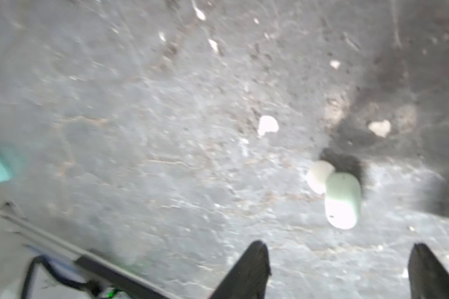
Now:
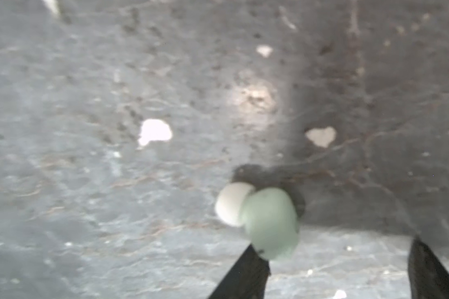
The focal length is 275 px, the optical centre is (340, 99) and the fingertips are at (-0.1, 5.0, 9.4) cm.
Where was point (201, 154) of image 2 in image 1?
[297, 142]
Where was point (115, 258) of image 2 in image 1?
[243, 219]
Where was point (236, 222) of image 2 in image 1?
[321, 197]
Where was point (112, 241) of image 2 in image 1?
[242, 205]
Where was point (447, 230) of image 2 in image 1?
out of view
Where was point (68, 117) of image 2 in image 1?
[220, 115]
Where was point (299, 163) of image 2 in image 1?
[365, 150]
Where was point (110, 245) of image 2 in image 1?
[240, 208]
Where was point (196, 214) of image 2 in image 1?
[294, 188]
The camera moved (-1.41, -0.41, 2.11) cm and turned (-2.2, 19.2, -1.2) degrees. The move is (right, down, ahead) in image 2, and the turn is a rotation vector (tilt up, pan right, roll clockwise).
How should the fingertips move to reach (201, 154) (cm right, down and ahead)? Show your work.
In image 1: (297, 142)
Lens distortion: small, but non-square pixels can throw off triangulation
Depth ≈ 8.6 cm
Right of the camera = (x - centre x) * depth / focal length = (201 - 340) * 8.6 / 275 = -4.3 cm
Down from the camera = (y - centre y) * depth / focal length = (154 - 99) * 8.6 / 275 = 1.7 cm
From the fingertips = (right, down, depth) - fingertips = (-4.3, 1.7, 8.6) - (-0.1, 5.0, 9.4) = (-4.2, -3.3, -0.8) cm
Between the fingers? no
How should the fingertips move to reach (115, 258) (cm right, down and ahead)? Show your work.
In image 1: (243, 219)
Lens distortion: small
Corrected for the turn = (243, 219) rotated by (2.2, -19.2, 1.2) degrees = (120, 226)
Parallax in y = 226 - 258 = -32 px
Pixels from centre = 226 - 99 = 127 px
Depth = (focal length * move down - pixels from centre * move ahead) / parallax = (275 * (-0.41) - 127 * 2.11) / (-32) = (-112.75 - 267.97) / (-32) = -380.72 / (-32) = 11.9 cm
Right of the camera ≈ -9.7 cm
Down from the camera ≈ 6.5 cm
From the fingertips = (right, down, depth) - fingertips = (-9.7, 6.5, 11.9) - (-0.1, 5.0, 9.4) = (-9.6, 1.5, 2.5) cm
Between the fingers? no
